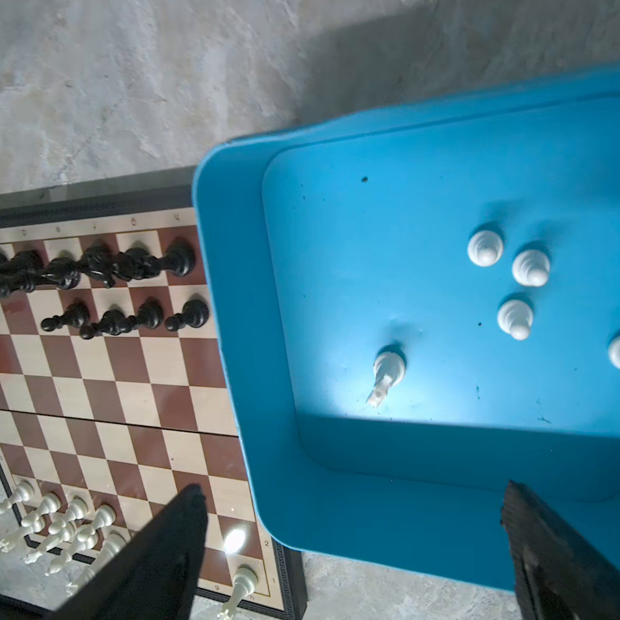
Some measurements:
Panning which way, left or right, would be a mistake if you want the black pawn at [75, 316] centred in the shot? right
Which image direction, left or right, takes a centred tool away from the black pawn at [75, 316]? right
